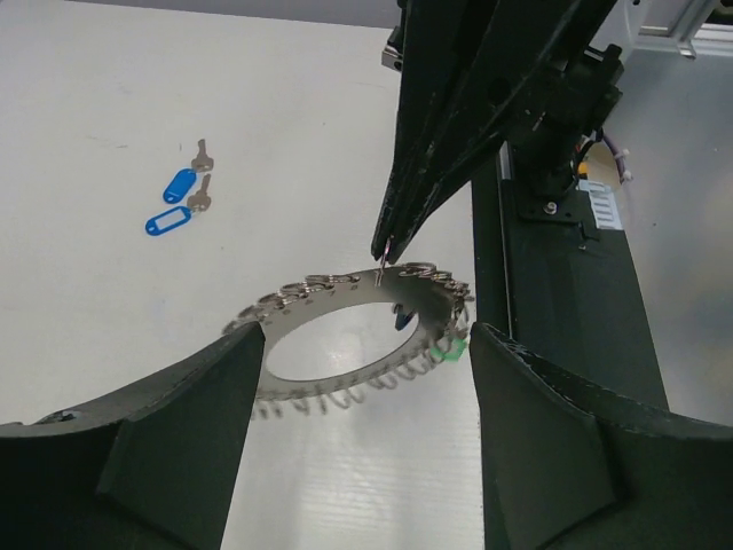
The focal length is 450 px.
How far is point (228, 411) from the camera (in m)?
0.117
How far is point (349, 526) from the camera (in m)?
0.336
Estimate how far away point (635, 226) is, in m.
0.493
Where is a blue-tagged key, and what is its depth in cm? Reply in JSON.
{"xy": [184, 180], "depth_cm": 50.0}
